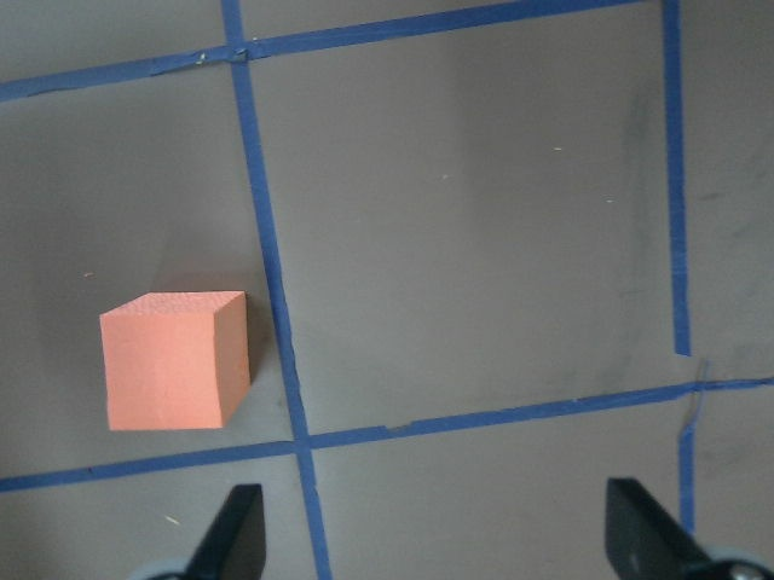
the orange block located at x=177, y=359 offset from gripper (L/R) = left: 12.1cm
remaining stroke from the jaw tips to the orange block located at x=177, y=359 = 12.5cm
